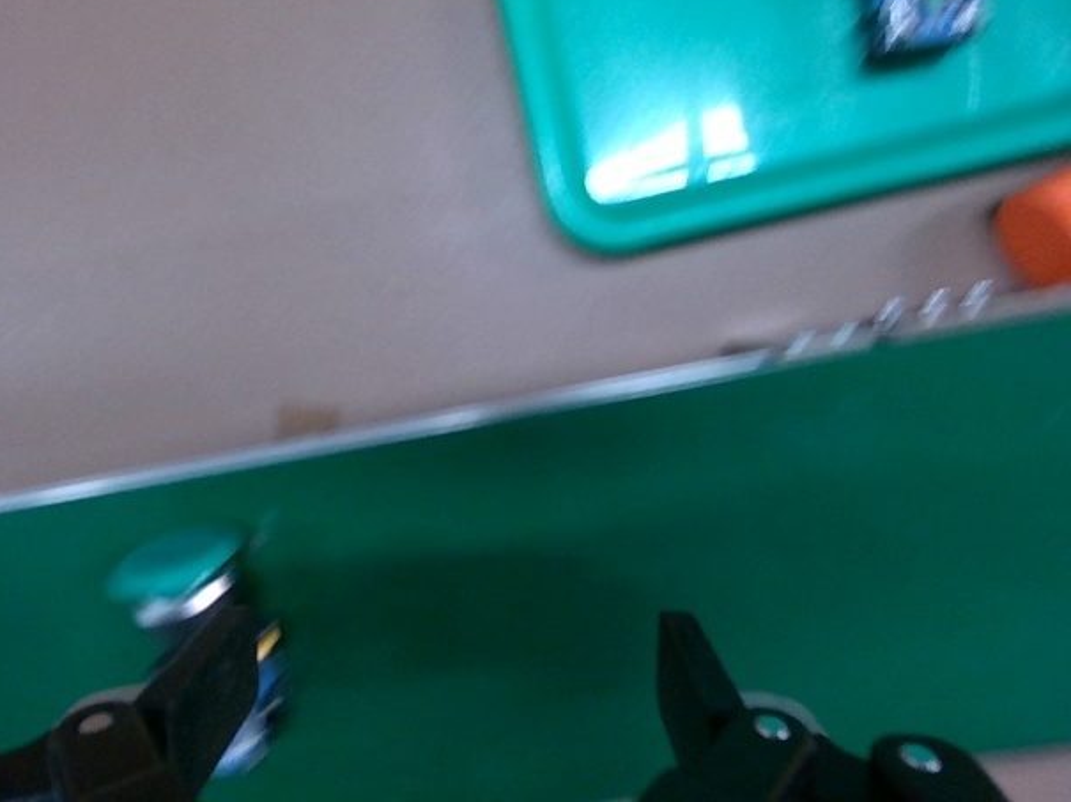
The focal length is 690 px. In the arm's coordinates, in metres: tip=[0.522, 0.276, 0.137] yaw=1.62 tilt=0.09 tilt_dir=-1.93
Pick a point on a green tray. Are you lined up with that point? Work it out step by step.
Green tray: at (703, 101)
Spot straight below the gripper: (492, 537)
Error right in the picture: about 0.083 m
Error up in the picture: about 0.164 m
Picture right, in the arm's axes = (cos(yaw), sin(yaw)) = (cos(1.62), sin(1.62)) = (-0.049, 0.999)
Picture up, in the arm's axes = (-sin(yaw), cos(yaw)) = (-0.999, -0.049)
Move = error right * picture right + error up * picture up = 0.083 * (-0.049, 0.999) + 0.164 * (-0.999, -0.049) = (-0.168, 0.075) m
Target = tip + move = (0.522, 0.276) + (-0.168, 0.075) = (0.354, 0.351) m
Length of the move = sqrt((-0.168)^2 + 0.075^2) = 0.184 m
Lined up (within 0.02 m)? 0.184 >= 0.02, so no
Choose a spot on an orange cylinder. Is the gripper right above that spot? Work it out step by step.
Orange cylinder: at (1032, 218)
Spot straight below the gripper: (492, 537)
Error right in the picture: about 0.203 m
Error up in the picture: about 0.110 m
Picture right, in the arm's axes = (cos(yaw), sin(yaw)) = (cos(1.62), sin(1.62)) = (-0.049, 0.999)
Picture up, in the arm's axes = (-sin(yaw), cos(yaw)) = (-0.999, -0.049)
Move = error right * picture right + error up * picture up = 0.203 * (-0.049, 0.999) + 0.110 * (-0.999, -0.049) = (-0.120, 0.197) m
Target = tip + move = (0.522, 0.276) + (-0.120, 0.197) = (0.402, 0.473) m
Length of the move = sqrt((-0.120)^2 + 0.197^2) = 0.231 m
Lined up (within 0.02 m)? 0.231 >= 0.02, so no
